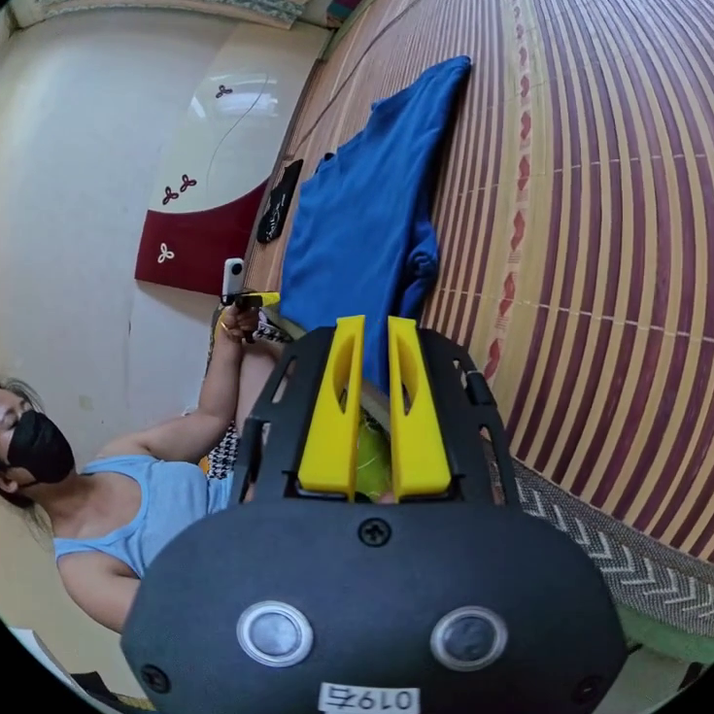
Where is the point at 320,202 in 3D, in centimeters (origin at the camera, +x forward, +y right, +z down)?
(59.7, -9.5, -37.6)

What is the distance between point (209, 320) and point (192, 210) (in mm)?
743

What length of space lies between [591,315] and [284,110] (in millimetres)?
2210

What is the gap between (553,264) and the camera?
0.145 metres

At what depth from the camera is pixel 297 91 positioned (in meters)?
1.347

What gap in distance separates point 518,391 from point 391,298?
15.4 cm

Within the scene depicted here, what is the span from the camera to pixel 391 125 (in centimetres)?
32.7

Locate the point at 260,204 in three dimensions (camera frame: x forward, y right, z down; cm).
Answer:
(154.6, -65.0, -98.0)

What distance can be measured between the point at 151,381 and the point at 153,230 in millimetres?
1047

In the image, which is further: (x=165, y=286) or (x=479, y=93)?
(x=165, y=286)

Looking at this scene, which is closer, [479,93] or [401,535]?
[401,535]

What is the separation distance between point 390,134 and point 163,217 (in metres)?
1.771

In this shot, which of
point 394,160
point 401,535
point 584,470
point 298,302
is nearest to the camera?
point 401,535

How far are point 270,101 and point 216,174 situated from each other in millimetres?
683

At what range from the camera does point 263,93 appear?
128.5 centimetres

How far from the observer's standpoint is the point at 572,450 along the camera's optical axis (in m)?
0.126

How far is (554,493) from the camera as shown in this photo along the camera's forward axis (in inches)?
5.18

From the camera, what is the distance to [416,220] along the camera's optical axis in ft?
0.845

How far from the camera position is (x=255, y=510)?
5.2 cm

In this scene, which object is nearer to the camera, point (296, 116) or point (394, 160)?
point (394, 160)

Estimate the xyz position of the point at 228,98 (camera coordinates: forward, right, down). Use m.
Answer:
(1.229, -0.958, -1.766)

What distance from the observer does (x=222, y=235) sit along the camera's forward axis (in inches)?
60.45

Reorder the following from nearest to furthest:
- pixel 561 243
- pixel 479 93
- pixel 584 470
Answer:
pixel 584 470 → pixel 561 243 → pixel 479 93
